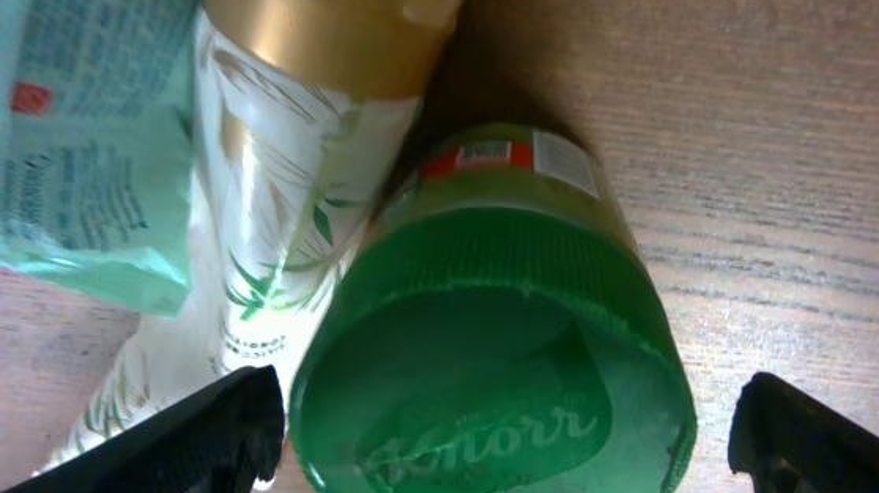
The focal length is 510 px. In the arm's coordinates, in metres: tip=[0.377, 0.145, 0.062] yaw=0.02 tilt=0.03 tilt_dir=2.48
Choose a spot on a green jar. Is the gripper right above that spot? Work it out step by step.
Green jar: pixel (492, 380)
Going straight down, the gripper lands at: (498, 400)
Offset right in the picture: about -0.001 m
Offset up in the picture: about 0.015 m
Picture right, in the arm's axes = (cos(yaw), sin(yaw)) = (cos(0.02), sin(0.02)) = (1.000, 0.020)
Picture up, in the arm's axes = (-sin(yaw), cos(yaw)) = (-0.020, 1.000)
Move = offset right * picture right + offset up * picture up = -0.001 * (1.000, 0.020) + 0.015 * (-0.020, 1.000) = (-0.001, 0.015) m
Goal = tip + move = (0.377, 0.145) + (-0.001, 0.015) = (0.376, 0.160) m
Length of the move = sqrt((-0.001)^2 + 0.015^2) = 0.015 m
Lined up (within 0.02 m)? 0.015 < 0.02, so yes
